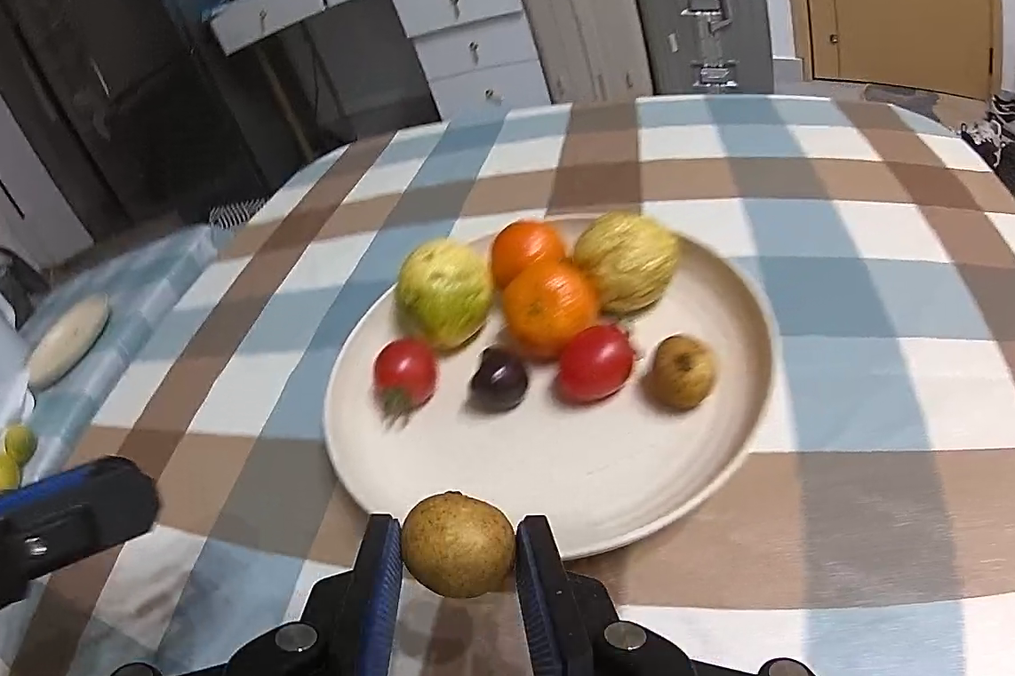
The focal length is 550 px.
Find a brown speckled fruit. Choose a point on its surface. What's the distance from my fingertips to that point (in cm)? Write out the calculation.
Where the fingertips would meet: at (460, 551), depth: about 12.9 cm
Brown speckled fruit: at (459, 543), depth: about 12.3 cm
Ahead = object depth - fingertip depth = 12.3 - 12.9 = -0.6 cm
Right of the fingertips: about 0.0 cm
Down from the fingertips: about -0.4 cm
Total distance = sqrt(ahead^2 + right^2 + down^2) = sqrt((-0.6)^2 + 0.0^2 + (-0.4)^2) = 0.7 cm
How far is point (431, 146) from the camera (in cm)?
48.9
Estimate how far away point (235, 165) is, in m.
1.850
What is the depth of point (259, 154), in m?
1.807
